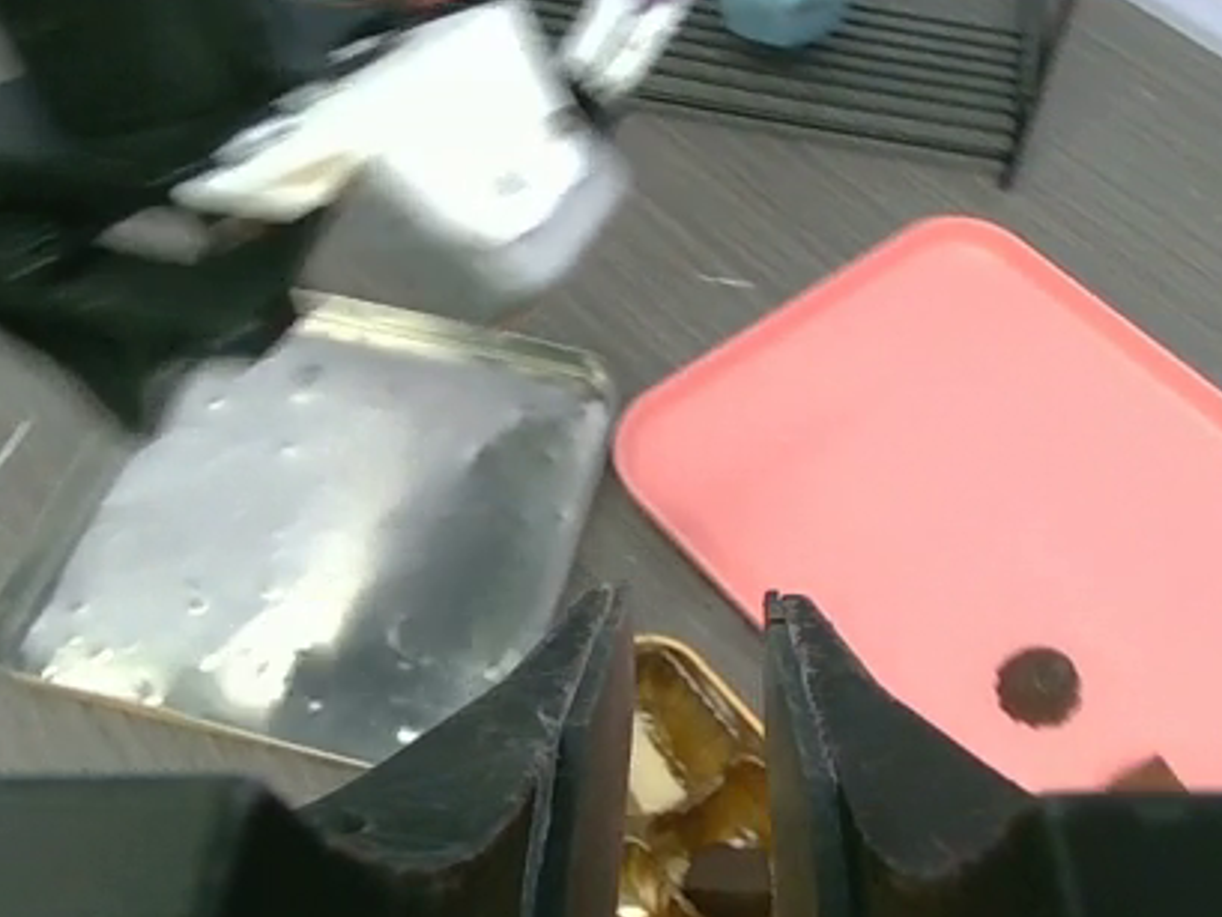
Input: Could you tell me the width of the round dark chocolate at (1041, 688)? A rough figure will do.
Output: 28 millimeters.
Input: Which one is more in the foreground, the pink tray at (945, 449) or the round dark chocolate at (1041, 688)?
Output: The round dark chocolate.
Input: need distance the pink tray at (945, 449) to the round dark chocolate at (1041, 688)
A rough figure will do.
Output: 111 millimeters.
